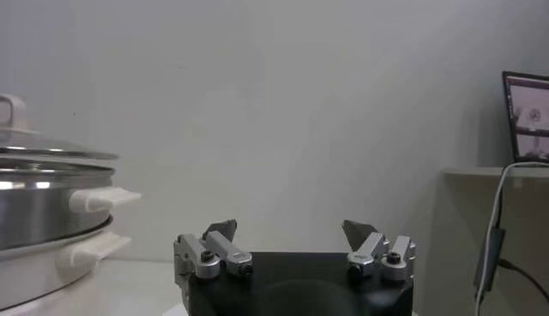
(1) If you measured straight from the laptop at (525, 116) to the point at (399, 172) with a ruler, what would you get in inches? Answer in JSON.
Solution: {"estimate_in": 13.6}
(2) How far away does the laptop at (525, 116) sit from the point where this was shot in inches? Answer in JSON.
Solution: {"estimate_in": 28.1}
(3) need distance the point at (159, 33) to the point at (420, 26)
(Unit: inches) Answer in JSON.
Solution: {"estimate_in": 26.2}
(4) How far from the camera would you say the point at (399, 172) is in inches? Answer in JSON.
Solution: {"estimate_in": 29.0}
(5) Estimate the real-world distance between the point at (141, 25) and the point at (526, 201). (Unit: inches) Answer in JSON.
Solution: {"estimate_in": 43.8}
(6) Is the point at (141, 25) more distant from the camera than 40 inches? Answer in JSON.
Solution: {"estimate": false}
